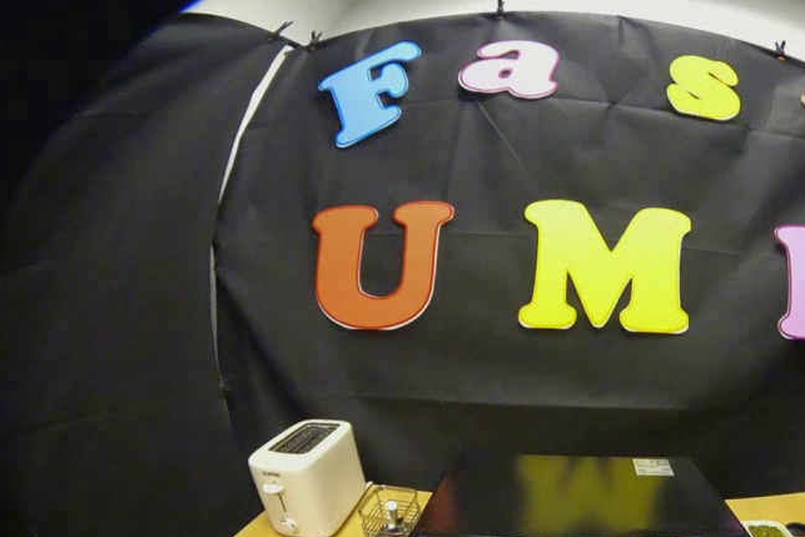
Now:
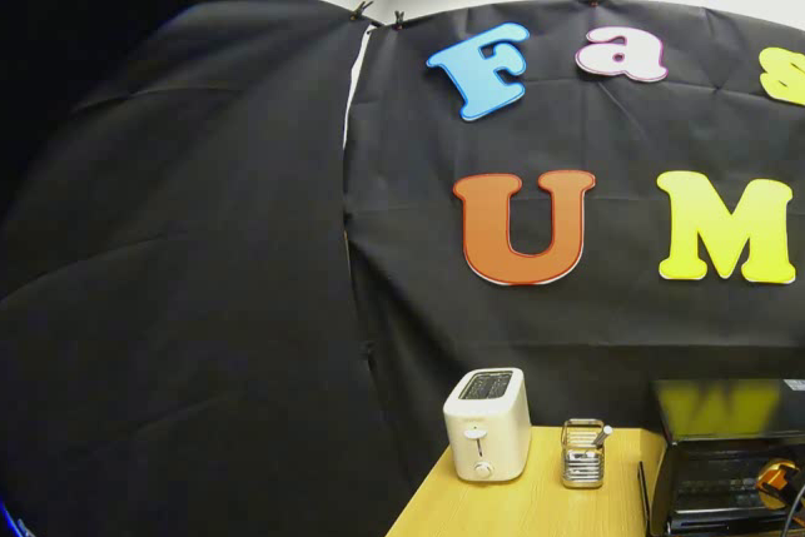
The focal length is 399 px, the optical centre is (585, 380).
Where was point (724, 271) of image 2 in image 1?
[597, 318]
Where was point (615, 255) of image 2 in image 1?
[471, 299]
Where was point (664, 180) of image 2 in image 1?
[533, 211]
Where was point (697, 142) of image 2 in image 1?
[579, 165]
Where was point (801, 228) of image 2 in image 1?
[700, 266]
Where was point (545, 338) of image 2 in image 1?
[392, 390]
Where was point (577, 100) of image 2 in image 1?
[452, 123]
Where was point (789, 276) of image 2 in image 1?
[680, 324]
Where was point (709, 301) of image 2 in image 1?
[579, 354]
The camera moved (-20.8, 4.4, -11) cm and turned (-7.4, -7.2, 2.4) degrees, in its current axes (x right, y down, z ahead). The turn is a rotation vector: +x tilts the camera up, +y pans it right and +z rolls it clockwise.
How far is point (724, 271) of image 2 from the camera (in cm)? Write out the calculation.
Same point in image 1: (597, 318)
Lens distortion: too large to triangulate
Estimated depth ≈ 83.6 cm
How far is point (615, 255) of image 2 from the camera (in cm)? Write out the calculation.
Same point in image 1: (471, 299)
Lens distortion: too large to triangulate
Estimated depth ≈ 82.1 cm
